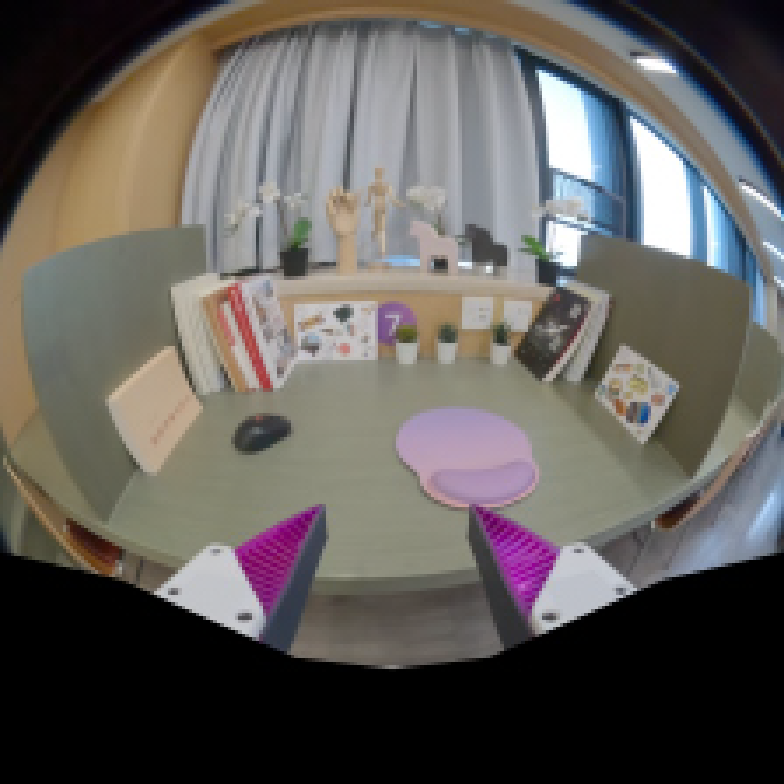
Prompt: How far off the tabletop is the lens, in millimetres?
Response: 318

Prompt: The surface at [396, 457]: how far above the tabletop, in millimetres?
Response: 0

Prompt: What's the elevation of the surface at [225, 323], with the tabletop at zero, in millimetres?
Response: 166

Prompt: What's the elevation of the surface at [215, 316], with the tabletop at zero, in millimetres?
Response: 184

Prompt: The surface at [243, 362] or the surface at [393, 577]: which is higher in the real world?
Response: surface at [243, 362]

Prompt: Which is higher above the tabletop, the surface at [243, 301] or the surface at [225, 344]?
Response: surface at [243, 301]

